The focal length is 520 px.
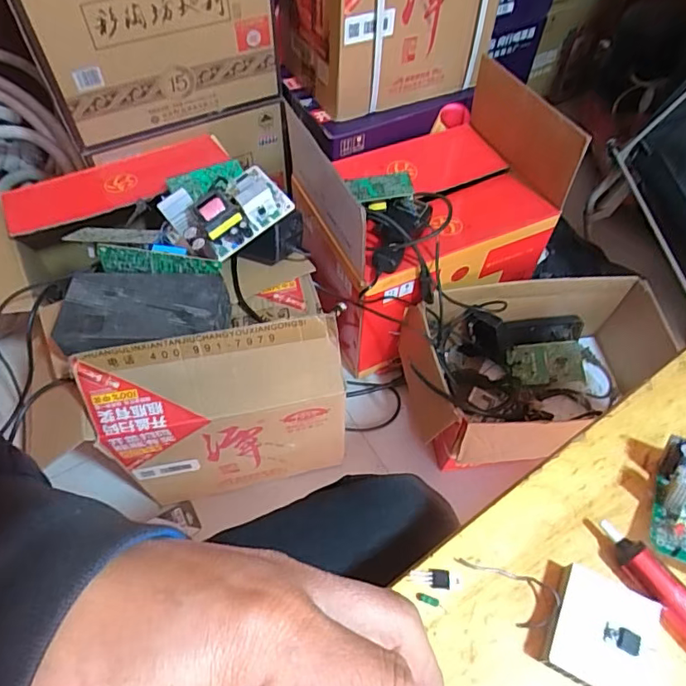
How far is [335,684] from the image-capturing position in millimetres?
152

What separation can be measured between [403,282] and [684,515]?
1.849 ft

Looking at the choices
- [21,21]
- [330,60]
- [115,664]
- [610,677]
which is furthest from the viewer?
[330,60]

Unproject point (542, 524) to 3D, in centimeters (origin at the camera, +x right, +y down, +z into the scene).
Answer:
(12.2, 11.1, 31.6)

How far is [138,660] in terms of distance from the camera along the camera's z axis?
0.142 m

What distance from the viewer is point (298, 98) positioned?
1009 mm

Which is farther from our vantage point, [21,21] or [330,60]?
[330,60]

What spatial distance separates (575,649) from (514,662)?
32 mm

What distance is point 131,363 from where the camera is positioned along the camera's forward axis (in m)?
0.598

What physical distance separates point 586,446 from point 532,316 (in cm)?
65.3

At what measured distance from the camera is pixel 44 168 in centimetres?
119.2

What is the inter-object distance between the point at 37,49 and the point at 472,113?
2.432 ft

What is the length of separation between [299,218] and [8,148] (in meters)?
0.841

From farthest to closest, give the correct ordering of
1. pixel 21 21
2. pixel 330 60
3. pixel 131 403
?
pixel 330 60
pixel 21 21
pixel 131 403

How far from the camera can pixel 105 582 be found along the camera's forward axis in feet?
0.506

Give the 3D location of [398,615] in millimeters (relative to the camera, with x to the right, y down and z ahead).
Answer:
(20, 100, 191)

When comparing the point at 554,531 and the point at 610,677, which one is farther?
the point at 554,531

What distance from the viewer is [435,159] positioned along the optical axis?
3.311ft

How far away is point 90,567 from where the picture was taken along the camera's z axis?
6.07 inches

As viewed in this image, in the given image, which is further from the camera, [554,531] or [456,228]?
[456,228]

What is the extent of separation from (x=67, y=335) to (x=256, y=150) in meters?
0.627

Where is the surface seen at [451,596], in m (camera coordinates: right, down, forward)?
(0.062, 0.143, 0.292)

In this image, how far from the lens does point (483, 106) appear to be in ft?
3.237
